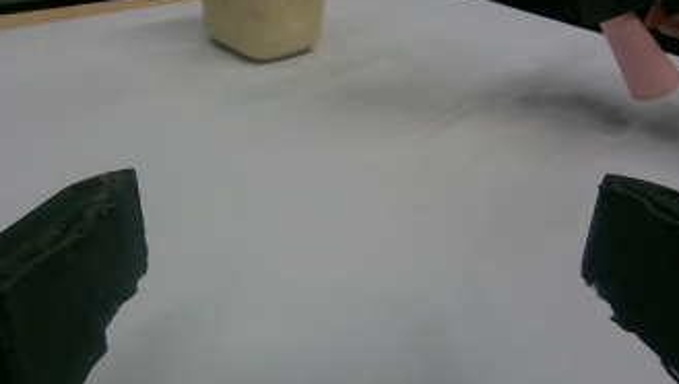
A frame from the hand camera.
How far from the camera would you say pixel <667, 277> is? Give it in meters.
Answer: Approx. 0.074 meters
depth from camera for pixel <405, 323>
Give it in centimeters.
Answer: Approx. 18.2 centimeters
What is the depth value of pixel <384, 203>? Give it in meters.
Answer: Approx. 0.240 meters
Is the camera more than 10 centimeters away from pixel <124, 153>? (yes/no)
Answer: Yes
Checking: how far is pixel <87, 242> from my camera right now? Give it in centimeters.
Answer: Approx. 6.9 centimeters
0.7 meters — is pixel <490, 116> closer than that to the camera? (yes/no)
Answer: Yes
